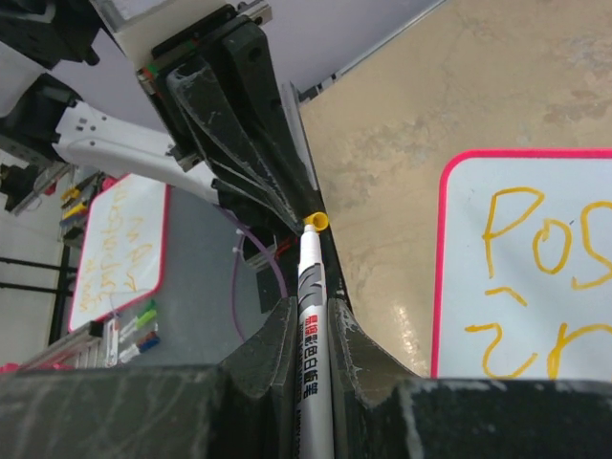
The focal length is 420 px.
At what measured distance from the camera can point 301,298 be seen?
0.452 feet

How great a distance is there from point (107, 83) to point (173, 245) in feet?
0.961

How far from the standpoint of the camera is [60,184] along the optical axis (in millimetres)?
1460

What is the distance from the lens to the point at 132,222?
34.45 inches

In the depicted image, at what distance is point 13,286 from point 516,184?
9.442 ft

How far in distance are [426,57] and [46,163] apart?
0.516m

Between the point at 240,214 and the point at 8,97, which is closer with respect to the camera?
the point at 8,97

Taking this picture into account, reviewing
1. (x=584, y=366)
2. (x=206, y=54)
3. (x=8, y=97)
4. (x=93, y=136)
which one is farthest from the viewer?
(x=93, y=136)

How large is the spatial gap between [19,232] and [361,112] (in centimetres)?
282.1

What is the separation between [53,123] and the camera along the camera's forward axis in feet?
1.553

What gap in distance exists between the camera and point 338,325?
0.111m

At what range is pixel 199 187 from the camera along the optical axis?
49.9 cm

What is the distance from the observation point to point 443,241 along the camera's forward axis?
30.6 centimetres

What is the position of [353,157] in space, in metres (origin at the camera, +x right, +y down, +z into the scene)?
(0.069, -0.104, 0.599)

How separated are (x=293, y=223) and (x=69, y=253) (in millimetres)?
2961

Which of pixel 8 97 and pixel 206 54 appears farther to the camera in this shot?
pixel 8 97

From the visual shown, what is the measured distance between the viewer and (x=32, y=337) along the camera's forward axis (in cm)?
243.0

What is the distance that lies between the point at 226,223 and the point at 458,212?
472mm

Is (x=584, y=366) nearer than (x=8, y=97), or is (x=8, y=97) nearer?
(x=584, y=366)

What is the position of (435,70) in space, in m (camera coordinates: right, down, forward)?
(0.181, -0.222, 0.573)

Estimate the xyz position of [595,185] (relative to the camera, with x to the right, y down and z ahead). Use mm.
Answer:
(168, -26, 233)

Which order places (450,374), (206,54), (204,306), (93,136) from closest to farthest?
(206,54) < (450,374) < (93,136) < (204,306)

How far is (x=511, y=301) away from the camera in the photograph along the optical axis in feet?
0.908
